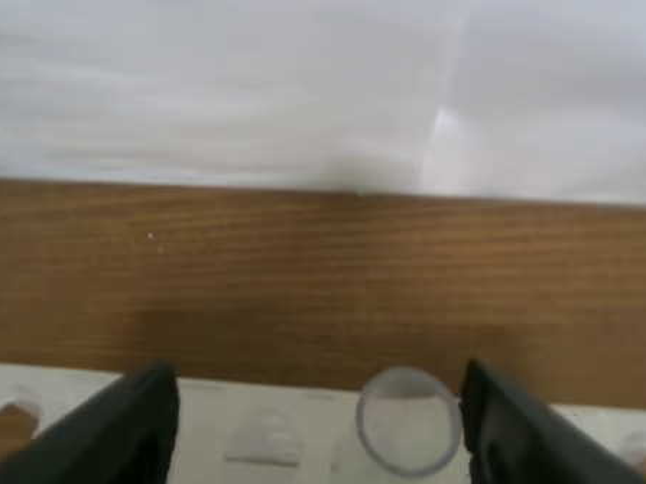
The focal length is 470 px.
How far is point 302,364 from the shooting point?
0.713 ft

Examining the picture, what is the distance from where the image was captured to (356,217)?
268 mm

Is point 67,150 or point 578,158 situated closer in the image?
point 578,158

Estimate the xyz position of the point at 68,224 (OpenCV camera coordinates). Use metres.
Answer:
(-0.145, -0.010, 0.267)

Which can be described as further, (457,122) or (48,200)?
(48,200)

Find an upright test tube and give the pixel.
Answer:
[406,419]

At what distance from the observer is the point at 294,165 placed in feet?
0.867

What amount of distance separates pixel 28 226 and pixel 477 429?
0.899 ft

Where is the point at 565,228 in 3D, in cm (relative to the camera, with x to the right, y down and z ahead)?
(13.5, -0.7, 26.2)

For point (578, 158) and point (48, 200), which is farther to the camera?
point (48, 200)

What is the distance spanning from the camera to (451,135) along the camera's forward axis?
0.786ft

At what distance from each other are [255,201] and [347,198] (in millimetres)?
54

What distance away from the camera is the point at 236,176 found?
27.6cm

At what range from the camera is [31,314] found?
0.234 metres

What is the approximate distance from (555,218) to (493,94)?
0.090 m

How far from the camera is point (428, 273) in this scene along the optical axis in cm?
24.6

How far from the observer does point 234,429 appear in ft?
0.368

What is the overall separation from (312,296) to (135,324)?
0.088 metres
